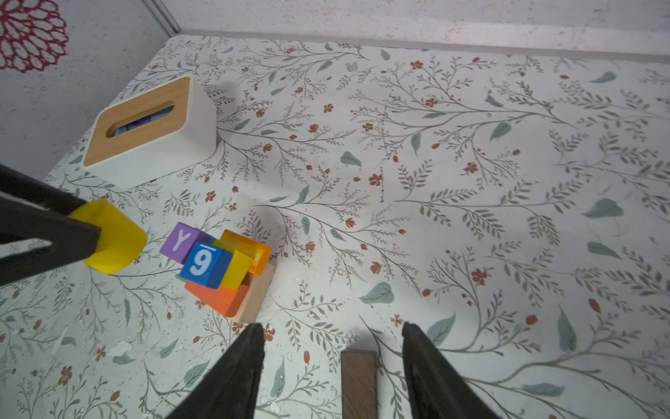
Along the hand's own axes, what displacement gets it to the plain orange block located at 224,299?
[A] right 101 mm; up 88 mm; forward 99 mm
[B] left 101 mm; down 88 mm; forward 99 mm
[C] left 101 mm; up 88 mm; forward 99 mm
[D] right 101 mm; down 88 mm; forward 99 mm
[B]
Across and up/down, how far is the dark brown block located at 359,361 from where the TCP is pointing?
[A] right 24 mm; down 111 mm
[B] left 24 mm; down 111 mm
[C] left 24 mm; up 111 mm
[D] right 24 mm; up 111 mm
[A]
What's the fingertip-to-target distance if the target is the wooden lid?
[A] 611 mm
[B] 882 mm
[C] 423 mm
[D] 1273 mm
[C]
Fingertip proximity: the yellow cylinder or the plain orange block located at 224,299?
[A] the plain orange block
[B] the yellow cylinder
[B]
